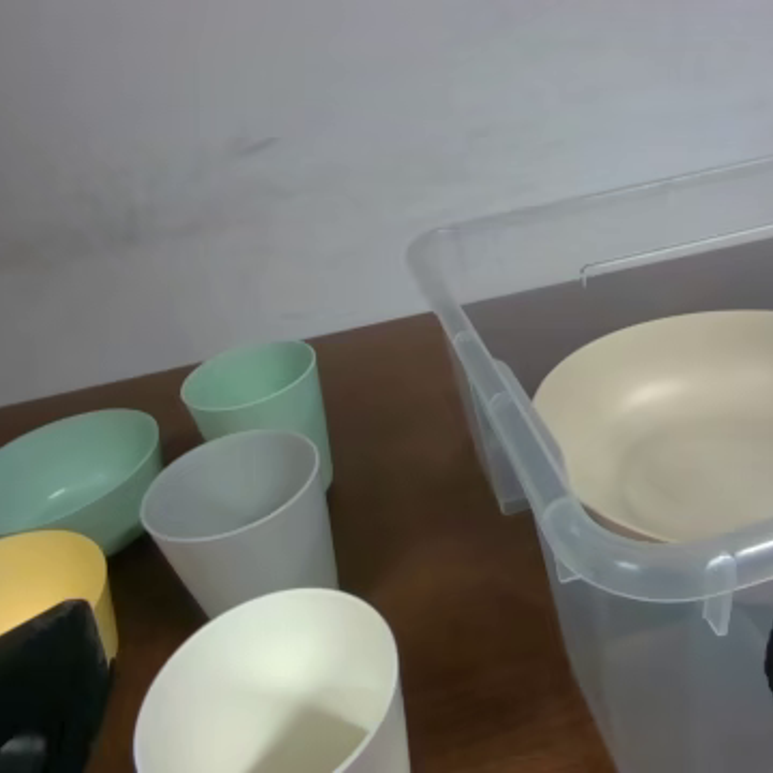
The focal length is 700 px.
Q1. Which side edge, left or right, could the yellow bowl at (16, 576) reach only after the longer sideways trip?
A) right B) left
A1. A)

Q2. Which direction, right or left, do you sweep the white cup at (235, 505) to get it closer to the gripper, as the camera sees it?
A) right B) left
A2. A)

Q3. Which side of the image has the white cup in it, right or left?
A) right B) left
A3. B)

